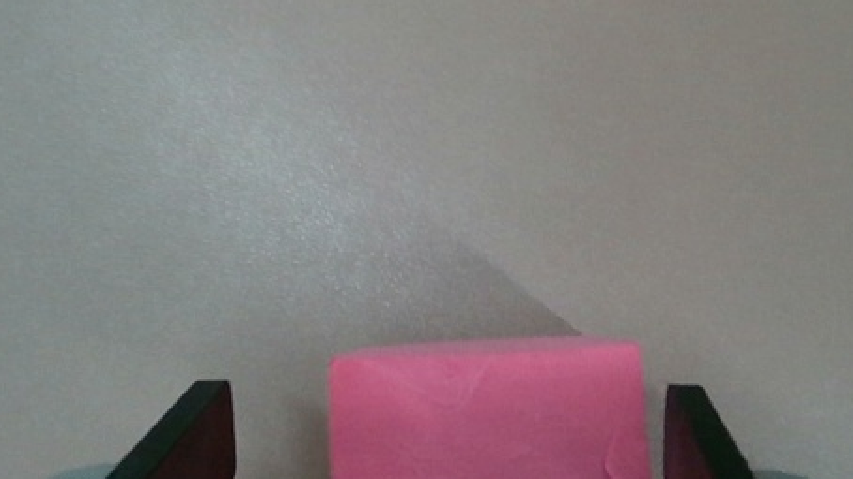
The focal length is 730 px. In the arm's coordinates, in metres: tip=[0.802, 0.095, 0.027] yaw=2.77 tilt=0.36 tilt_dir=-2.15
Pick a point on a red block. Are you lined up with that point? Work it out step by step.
Red block: at (489, 463)
Where the gripper would land: (448, 426)
Gap right in the image ~ 0.007 m
Gap up in the image ~ -0.004 m
Image right, in the arm's axes = (cos(yaw), sin(yaw)) = (cos(2.77), sin(2.77)) = (-0.932, 0.363)
Image up, in the arm's axes = (-sin(yaw), cos(yaw)) = (-0.363, -0.932)
Move = gap right * image right + gap up * image up = 0.007 * (-0.932, 0.363) + (-0.004) * (-0.363, -0.932) = (-0.005, 0.006) m
Goal = tip + move = (0.802, 0.095) + (-0.005, 0.006) = (0.797, 0.101) m
Distance to move = sqrt((-0.005)**2 + 0.006**2) = 0.008 m
Lined up (within 0.02 m)? 0.008 < 0.02, so yes
